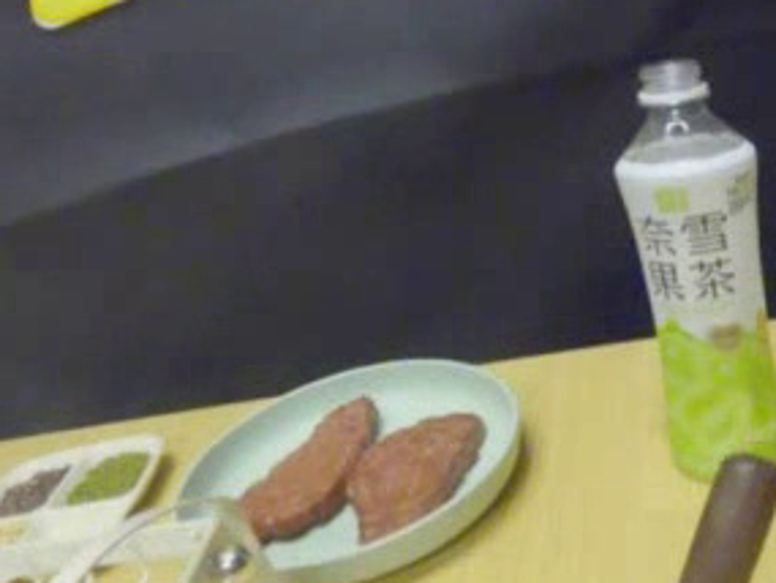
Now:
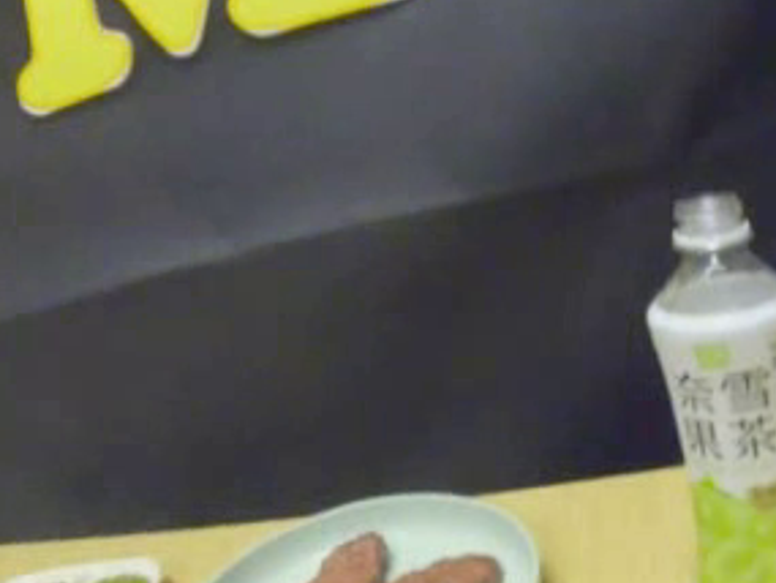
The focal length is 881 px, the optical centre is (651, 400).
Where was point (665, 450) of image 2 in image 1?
[638, 314]
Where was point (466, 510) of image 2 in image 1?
[454, 374]
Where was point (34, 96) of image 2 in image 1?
[46, 11]
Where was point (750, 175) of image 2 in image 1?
[718, 58]
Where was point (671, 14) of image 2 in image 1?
out of view
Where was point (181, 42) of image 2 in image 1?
out of view
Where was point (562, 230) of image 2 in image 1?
[548, 120]
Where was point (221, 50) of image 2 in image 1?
out of view
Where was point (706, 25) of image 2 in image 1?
out of view
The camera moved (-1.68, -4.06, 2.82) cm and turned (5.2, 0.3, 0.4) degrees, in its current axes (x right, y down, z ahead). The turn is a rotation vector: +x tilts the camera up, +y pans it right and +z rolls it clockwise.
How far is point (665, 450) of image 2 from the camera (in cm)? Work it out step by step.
Same point in image 1: (638, 314)
Lens distortion: too large to triangulate
Depth by eye ≈ 65.1 cm
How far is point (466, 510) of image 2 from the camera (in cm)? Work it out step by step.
Same point in image 1: (454, 374)
Lens distortion: too large to triangulate
Depth by eye ≈ 49.7 cm
